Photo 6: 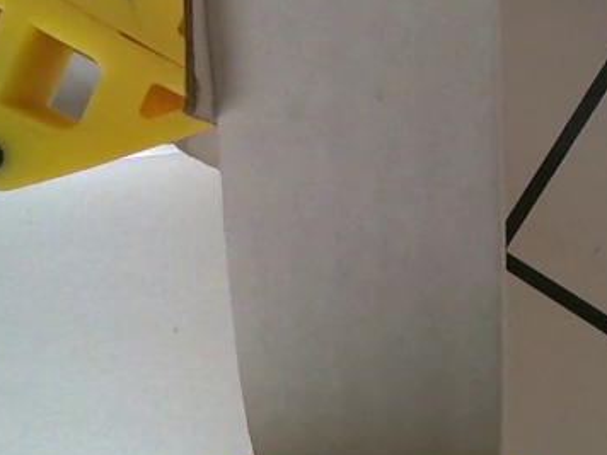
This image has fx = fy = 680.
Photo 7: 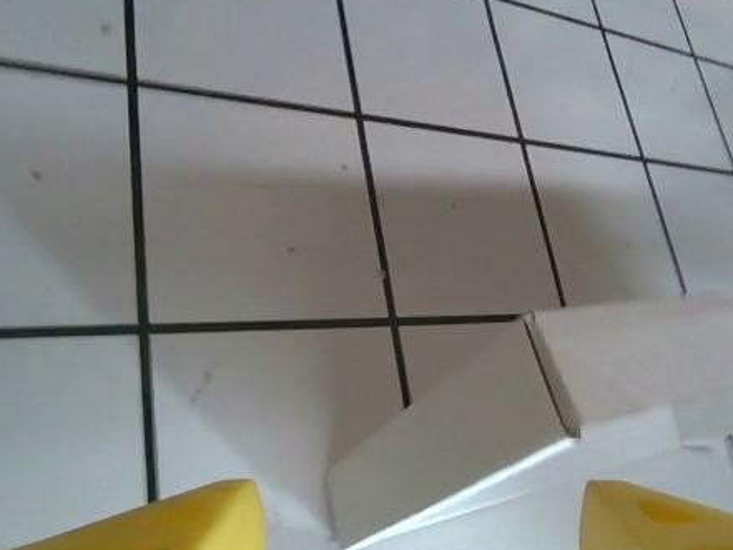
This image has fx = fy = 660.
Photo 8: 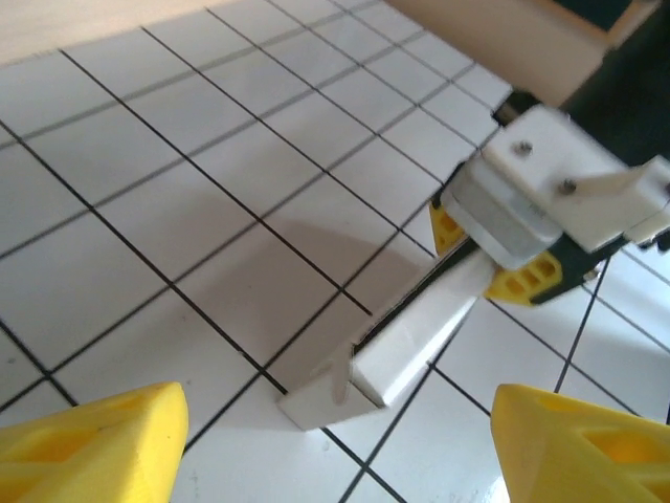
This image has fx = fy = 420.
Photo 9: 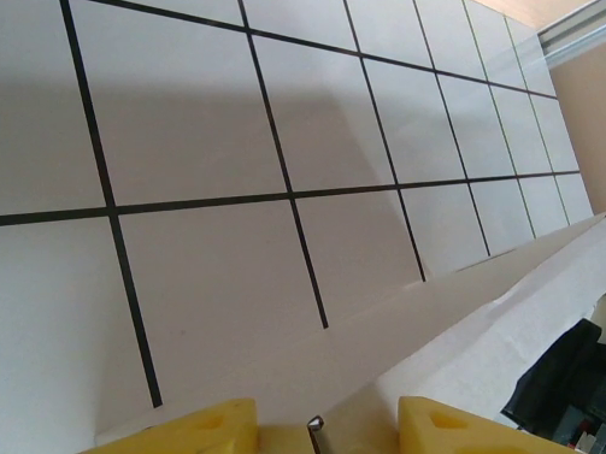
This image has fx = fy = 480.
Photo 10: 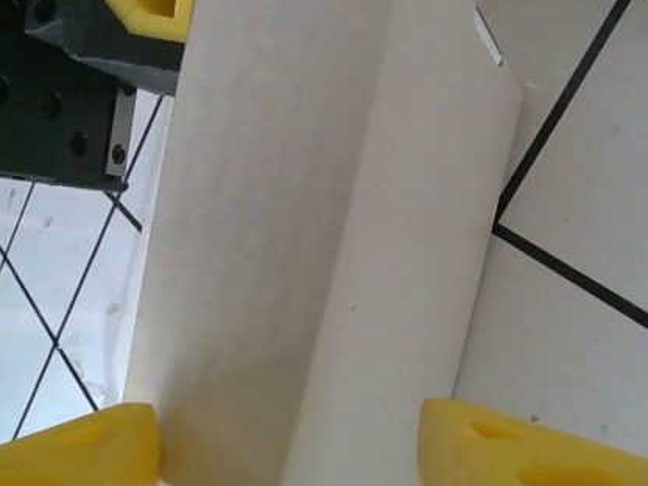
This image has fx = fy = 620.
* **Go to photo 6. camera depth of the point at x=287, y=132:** 6.2 centimetres
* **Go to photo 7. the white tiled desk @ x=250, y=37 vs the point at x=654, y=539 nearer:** the point at x=654, y=539
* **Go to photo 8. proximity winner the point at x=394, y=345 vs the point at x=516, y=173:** the point at x=516, y=173
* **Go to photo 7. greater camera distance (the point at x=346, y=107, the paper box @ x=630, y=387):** the point at x=346, y=107
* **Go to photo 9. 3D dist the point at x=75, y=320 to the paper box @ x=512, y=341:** 15.4 centimetres
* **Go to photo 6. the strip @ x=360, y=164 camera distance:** 6.0 centimetres
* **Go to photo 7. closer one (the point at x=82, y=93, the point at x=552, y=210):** the point at x=82, y=93
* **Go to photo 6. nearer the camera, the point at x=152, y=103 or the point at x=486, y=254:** the point at x=486, y=254
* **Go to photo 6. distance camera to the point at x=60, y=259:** 23.6 centimetres
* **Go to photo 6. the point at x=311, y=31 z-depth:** 6.1 centimetres
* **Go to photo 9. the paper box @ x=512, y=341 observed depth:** 13.7 centimetres
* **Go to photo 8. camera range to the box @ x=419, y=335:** 20.2 centimetres
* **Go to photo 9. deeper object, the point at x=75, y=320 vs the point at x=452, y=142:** the point at x=452, y=142
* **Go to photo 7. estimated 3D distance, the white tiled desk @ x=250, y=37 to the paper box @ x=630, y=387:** 23.2 centimetres
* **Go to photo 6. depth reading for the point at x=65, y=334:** 23.2 centimetres
